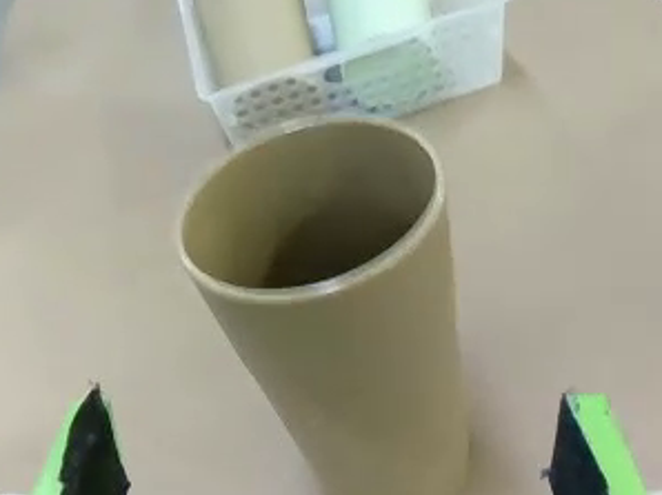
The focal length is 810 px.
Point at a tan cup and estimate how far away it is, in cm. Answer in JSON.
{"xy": [314, 238], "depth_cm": 30.3}
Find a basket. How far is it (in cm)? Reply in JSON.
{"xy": [443, 61], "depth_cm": 52.5}
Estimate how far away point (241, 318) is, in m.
0.24
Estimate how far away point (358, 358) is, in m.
0.24
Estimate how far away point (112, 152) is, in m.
0.61
